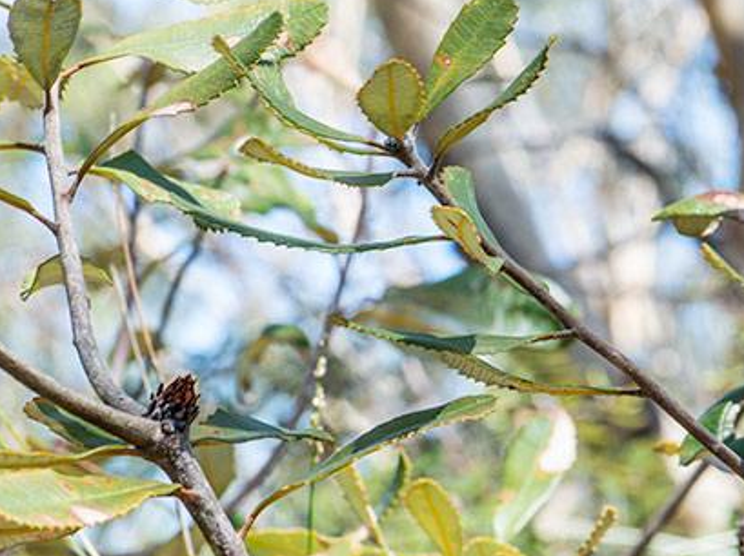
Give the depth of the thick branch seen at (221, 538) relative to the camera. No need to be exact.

41 cm

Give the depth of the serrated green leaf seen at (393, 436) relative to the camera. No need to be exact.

44 cm

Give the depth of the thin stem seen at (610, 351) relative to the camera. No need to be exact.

44 cm

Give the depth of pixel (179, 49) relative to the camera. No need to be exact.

49 cm

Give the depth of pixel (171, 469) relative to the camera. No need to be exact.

41 cm

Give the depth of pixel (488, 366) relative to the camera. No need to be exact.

46 cm

